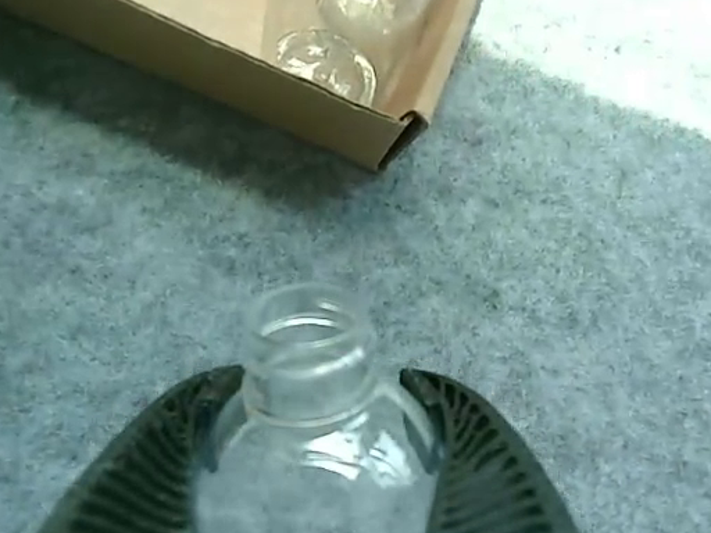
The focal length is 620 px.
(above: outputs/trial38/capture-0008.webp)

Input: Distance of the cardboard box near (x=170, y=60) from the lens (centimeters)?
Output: I'd say 18.5 cm.
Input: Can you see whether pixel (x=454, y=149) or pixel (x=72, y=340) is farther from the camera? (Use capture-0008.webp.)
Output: Pixel (x=454, y=149), it's more distant.
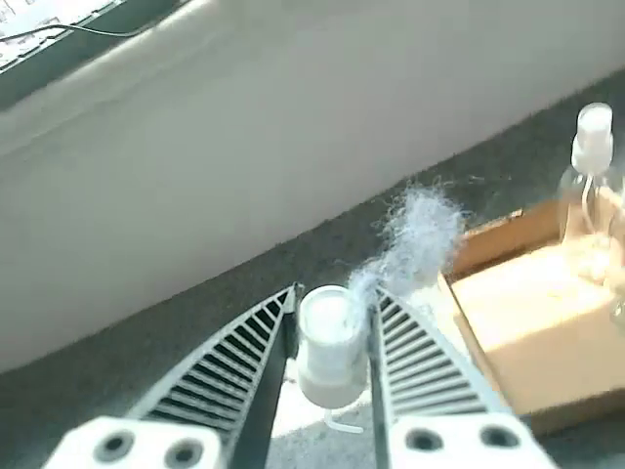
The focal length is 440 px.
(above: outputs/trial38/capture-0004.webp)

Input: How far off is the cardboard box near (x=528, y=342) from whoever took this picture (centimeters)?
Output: The cardboard box near (x=528, y=342) sits about 34.0 cm away.
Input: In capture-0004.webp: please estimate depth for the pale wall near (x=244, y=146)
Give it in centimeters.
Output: The camera is 44.6 cm from the pale wall near (x=244, y=146).
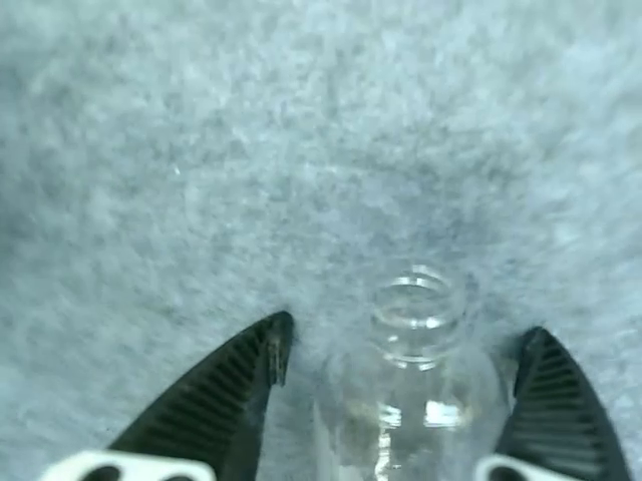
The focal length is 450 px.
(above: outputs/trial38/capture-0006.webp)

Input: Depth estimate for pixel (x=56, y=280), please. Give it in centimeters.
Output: Somewhere near 11.4 cm.
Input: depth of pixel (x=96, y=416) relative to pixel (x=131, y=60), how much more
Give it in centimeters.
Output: I'd say 4.5 cm.
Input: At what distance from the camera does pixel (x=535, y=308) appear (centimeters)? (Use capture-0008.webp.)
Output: I'd estimate 20.9 cm.
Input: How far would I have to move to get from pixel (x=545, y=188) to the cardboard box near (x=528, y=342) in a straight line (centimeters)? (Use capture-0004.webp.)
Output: Approximately 16.8 cm.
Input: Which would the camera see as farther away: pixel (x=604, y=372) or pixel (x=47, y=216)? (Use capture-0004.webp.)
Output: My answer is pixel (x=47, y=216).
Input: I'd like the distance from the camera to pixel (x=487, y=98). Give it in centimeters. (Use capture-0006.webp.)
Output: About 8.9 cm from the camera.
